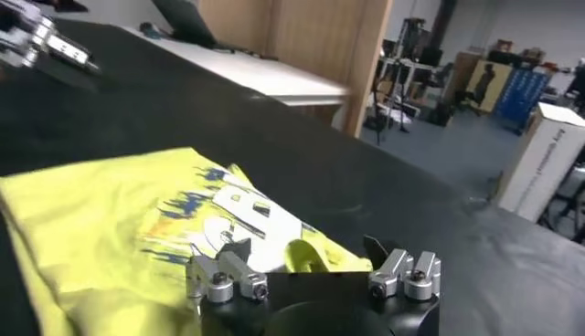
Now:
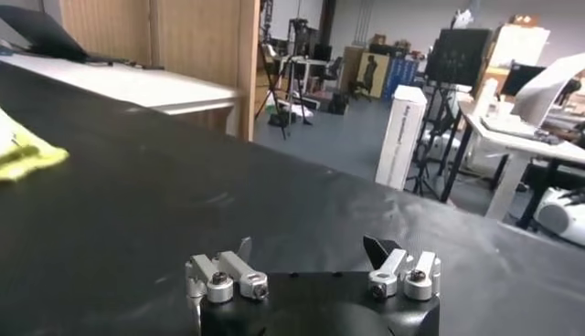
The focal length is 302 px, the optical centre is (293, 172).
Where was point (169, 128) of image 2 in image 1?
[291, 120]
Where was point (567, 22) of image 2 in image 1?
out of view
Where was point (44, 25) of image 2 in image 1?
[186, 13]
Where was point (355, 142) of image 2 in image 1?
[456, 159]
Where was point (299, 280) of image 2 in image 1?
on the gripper
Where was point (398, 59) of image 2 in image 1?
[524, 71]
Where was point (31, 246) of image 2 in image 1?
hidden
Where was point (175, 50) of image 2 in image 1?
[290, 43]
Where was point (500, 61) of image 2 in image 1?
out of view
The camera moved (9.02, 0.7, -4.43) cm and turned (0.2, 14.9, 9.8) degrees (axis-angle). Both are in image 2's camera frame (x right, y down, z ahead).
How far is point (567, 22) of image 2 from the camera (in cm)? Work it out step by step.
In image 1: out of view, so can't triangulate
Estimated depth: about 580.9 cm
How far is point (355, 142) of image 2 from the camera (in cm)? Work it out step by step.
In image 1: (456, 159)
Lens distortion: small
Corrected for the turn = (456, 159) rotated by (-0.2, -14.9, -9.8) degrees = (362, 143)
Parallax in x = 362 - 355 = 7 px, too small to triangulate
Estimated depth: about 375.6 cm
